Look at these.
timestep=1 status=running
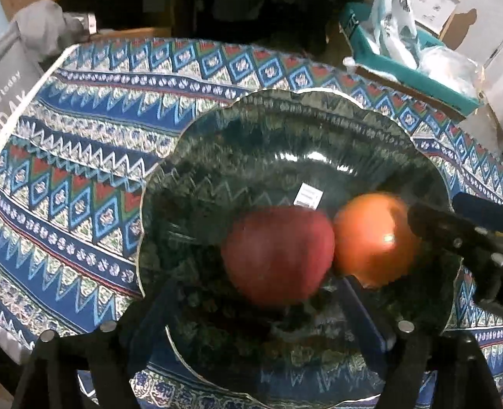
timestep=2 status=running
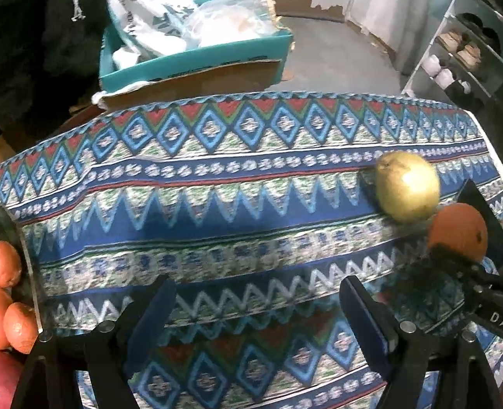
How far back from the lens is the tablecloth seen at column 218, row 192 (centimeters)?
19.9cm
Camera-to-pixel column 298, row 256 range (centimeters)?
18.7cm
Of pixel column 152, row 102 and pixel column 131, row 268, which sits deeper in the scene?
pixel column 152, row 102
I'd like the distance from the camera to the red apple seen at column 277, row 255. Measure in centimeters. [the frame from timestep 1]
12.6cm
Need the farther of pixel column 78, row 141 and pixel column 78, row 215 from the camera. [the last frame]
pixel column 78, row 141
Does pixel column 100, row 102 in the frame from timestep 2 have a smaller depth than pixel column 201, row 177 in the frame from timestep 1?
no
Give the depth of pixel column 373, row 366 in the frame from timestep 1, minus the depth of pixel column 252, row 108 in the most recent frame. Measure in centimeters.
-16.4cm
